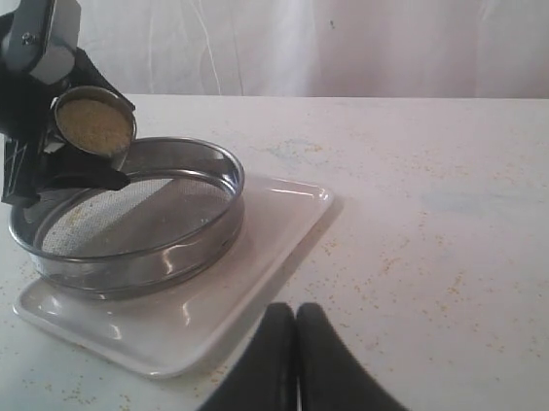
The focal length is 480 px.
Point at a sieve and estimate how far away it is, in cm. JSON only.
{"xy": [170, 244], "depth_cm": 36.3}
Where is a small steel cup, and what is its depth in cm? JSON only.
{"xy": [95, 122], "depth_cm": 36.2}
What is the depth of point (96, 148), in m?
0.361
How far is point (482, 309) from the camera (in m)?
0.342
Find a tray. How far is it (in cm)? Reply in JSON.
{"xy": [237, 287], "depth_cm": 38.9}
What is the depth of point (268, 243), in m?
0.433
